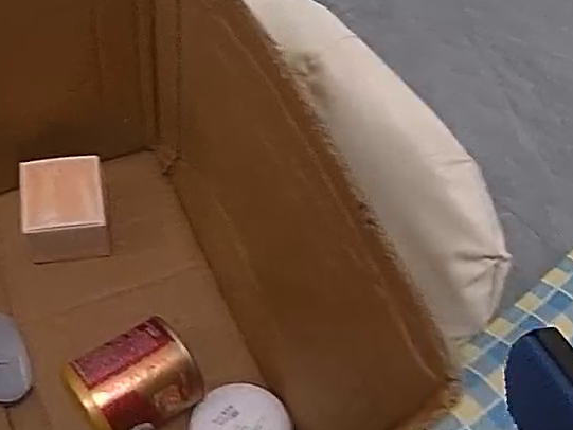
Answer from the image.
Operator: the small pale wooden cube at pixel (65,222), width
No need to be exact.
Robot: Roughly 2 inches
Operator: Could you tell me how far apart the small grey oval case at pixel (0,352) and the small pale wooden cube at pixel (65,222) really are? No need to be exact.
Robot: Roughly 3 inches
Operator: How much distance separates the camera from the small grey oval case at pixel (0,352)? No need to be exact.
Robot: Roughly 14 inches
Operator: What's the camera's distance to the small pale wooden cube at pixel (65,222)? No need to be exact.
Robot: Roughly 15 inches
